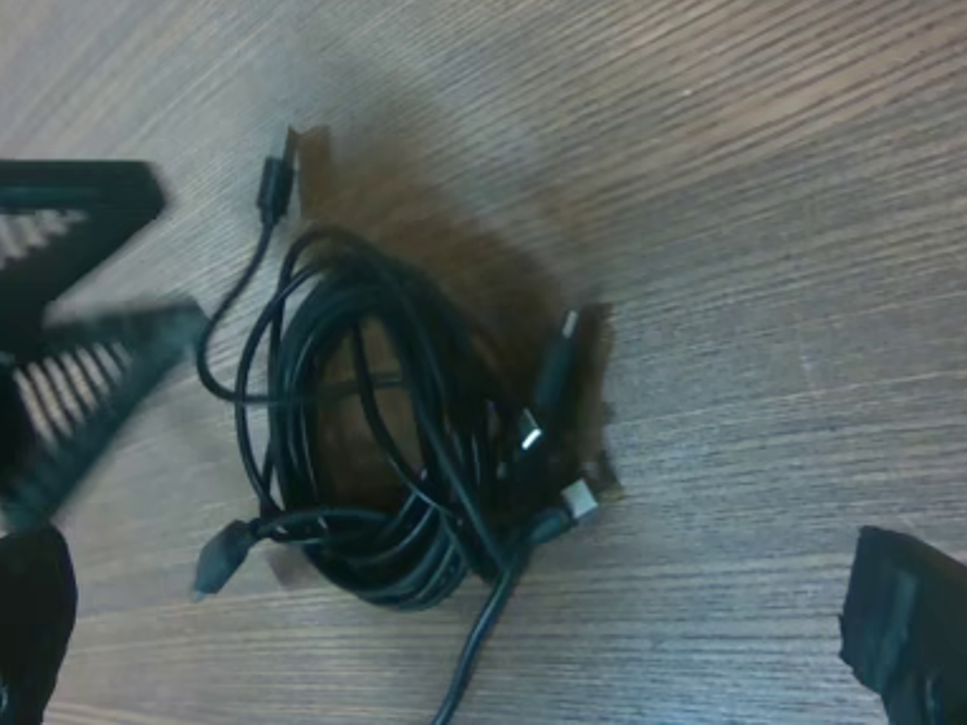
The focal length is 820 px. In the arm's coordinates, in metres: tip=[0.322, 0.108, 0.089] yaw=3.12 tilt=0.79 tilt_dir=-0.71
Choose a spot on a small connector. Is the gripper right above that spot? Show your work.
Small connector: pixel (273, 193)
Where the gripper would land: (763, 450)
Error right in the image ≈ -0.157 m
Error up in the image ≈ 0.067 m
Image right, in the arm's axes = (cos(yaw), sin(yaw)) = (cos(3.12), sin(3.12)) = (-1.000, 0.022)
Image up, in the arm's axes = (-sin(yaw), cos(yaw)) = (-0.022, -1.000)
Move = error right · image right + error up · image up = -0.157 · (-1.000, 0.022) + 0.067 · (-0.022, -1.000) = (0.156, -0.070) m
Goal = tip + move = (0.322, 0.108) + (0.156, -0.070) = (0.478, 0.038) m
Distance to move = √(0.156² + (-0.070)²) = 0.171 m
Lined up (within 0.02 m)? 0.171 ≥ 0.02, so no
